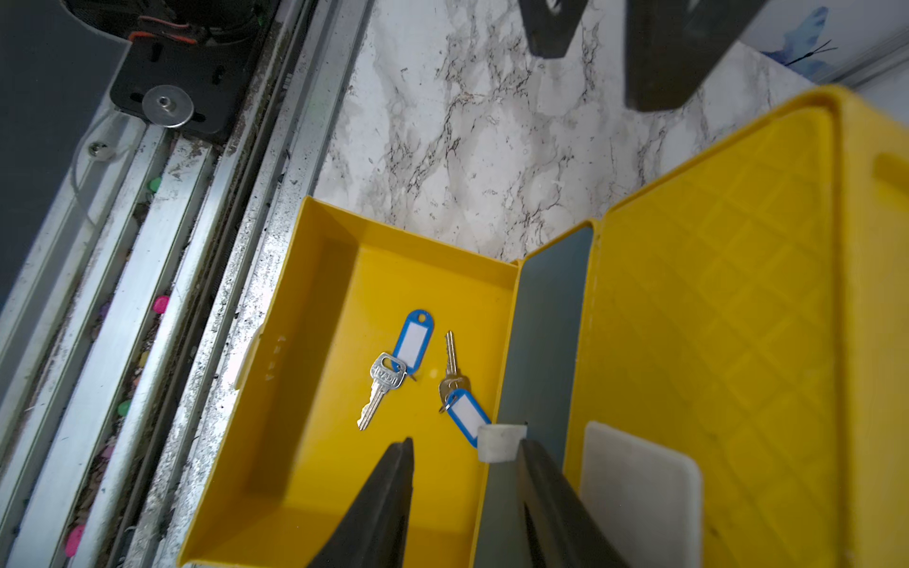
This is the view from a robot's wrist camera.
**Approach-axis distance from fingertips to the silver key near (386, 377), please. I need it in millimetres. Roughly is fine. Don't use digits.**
One hundred twenty-two millimetres

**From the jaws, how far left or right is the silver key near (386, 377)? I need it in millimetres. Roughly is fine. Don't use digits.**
Left: fifty-five millimetres

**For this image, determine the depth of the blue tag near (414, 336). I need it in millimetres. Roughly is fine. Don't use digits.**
Two hundred fifty millimetres

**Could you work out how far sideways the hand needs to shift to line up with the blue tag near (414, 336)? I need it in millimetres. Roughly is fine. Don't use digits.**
Left: thirty-five millimetres

